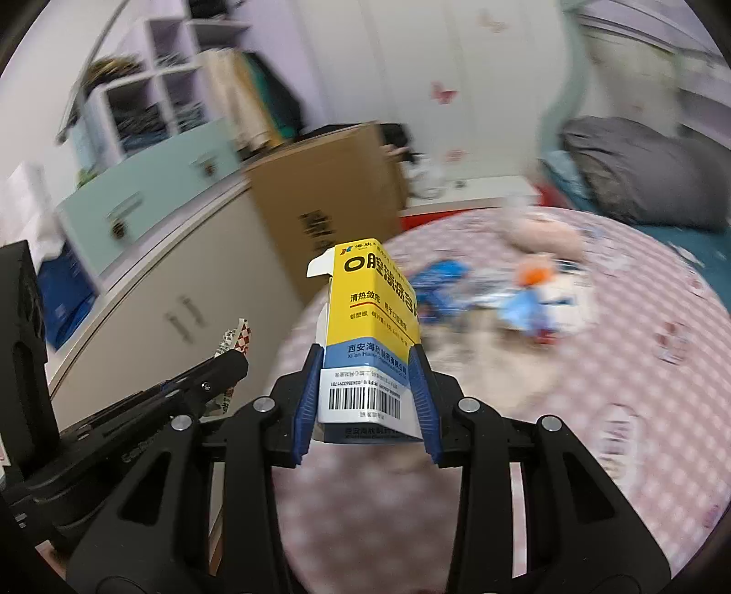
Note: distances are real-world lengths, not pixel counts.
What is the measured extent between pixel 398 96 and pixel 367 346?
4.788ft

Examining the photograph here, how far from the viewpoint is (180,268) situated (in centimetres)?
66.6

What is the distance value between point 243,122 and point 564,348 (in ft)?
3.892

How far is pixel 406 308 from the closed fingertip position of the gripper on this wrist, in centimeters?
3.1

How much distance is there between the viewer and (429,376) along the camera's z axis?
0.092 m

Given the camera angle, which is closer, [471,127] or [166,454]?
[166,454]

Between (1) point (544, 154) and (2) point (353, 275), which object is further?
(1) point (544, 154)

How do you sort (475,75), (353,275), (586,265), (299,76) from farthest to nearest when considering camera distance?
1. (299,76)
2. (475,75)
3. (586,265)
4. (353,275)

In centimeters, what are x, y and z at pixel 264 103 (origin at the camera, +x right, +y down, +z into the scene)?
(-42.4, -73.0, 93.1)

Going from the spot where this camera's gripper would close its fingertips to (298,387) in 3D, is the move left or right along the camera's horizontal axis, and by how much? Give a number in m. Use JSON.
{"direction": "left", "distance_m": 0.023}

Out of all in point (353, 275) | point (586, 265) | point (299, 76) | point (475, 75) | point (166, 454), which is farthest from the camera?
point (299, 76)

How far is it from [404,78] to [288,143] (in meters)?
0.662

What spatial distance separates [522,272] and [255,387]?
95.9 centimetres

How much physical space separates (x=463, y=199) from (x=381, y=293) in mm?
1204

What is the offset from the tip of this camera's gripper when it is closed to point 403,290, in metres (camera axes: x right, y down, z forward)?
(0.017, -0.032, 0.014)

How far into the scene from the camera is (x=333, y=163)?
802 mm

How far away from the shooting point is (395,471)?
0.165m

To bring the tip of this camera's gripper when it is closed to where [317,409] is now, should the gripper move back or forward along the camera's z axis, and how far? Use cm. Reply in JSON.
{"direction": "back", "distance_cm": 4.2}

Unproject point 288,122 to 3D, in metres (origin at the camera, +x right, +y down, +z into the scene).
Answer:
(-0.330, -0.660, 1.004)

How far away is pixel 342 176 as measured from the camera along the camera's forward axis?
0.824m

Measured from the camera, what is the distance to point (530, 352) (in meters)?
0.209

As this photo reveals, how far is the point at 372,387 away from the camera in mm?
89

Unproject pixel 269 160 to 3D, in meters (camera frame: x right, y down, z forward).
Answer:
(-0.324, -0.397, 0.828)

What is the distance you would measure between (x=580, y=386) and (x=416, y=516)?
158 mm

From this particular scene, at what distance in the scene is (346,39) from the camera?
102.6 cm

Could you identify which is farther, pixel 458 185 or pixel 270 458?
pixel 458 185

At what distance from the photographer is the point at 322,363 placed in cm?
10.1
